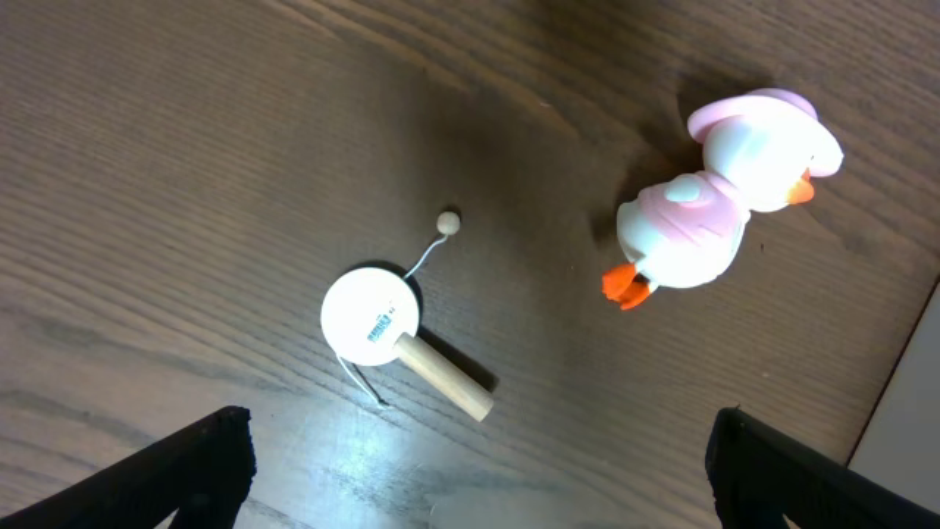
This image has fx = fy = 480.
**Question:** Reading the photo as a north-up map, which of the wooden handle or the pink-and-white toy would you reach first when walking in from its northern edge? Return JSON.
**Answer:** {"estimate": "the pink-and-white toy"}

**Question:** Scanning this image right to left, as in Arabic, would you reach the pink-and-white toy after or before the centre? Return JSON.
**Answer:** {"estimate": "before"}

**Question:** If the pink-and-white toy and the wooden handle were packed into a tray keeping their left-to-right order from the photo, which end would the pink-and-white toy go in, right or left? Return JSON.
**Answer:** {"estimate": "right"}

**Question:** If you swept your eyes down from the top edge of the picture, which of the pink-and-white toy or the wooden handle would you come to first? Return JSON.
**Answer:** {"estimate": "the pink-and-white toy"}

